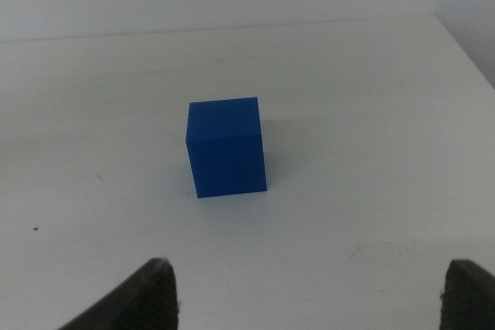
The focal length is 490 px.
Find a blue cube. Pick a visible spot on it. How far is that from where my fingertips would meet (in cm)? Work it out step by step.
Where the fingertips would meet: at (307, 295), depth: about 11.9 cm
Blue cube: at (226, 147), depth: about 33.0 cm
Forward = object depth - fingertip depth = 33.0 - 11.9 = 21.1 cm
Right of the fingertips: about -4.2 cm
Down from the fingertips: about -4.3 cm
Straight-line distance = sqrt(forward^2 + right^2 + down^2) = sqrt(21.1^2 + (-4.2)^2 + (-4.3)^2) = 21.9 cm
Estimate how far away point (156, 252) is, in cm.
31.5
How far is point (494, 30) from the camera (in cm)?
63.6
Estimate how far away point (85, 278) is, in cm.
30.0
